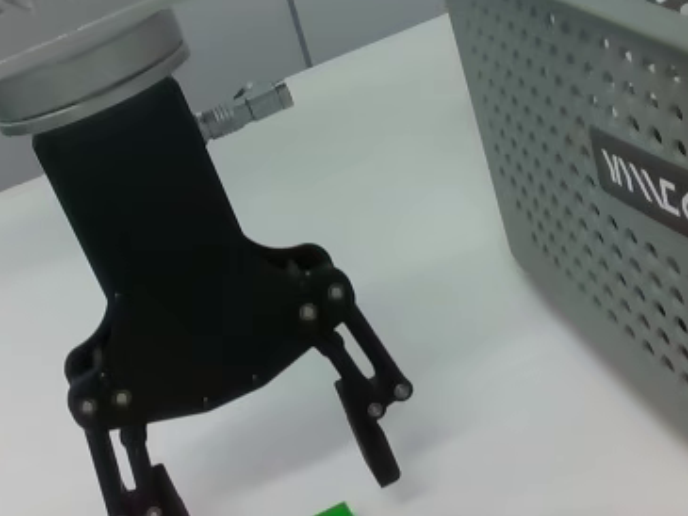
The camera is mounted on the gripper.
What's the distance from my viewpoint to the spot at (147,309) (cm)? 31.8
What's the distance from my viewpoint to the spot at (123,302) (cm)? 31.6
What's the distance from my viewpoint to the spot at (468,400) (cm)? 41.4
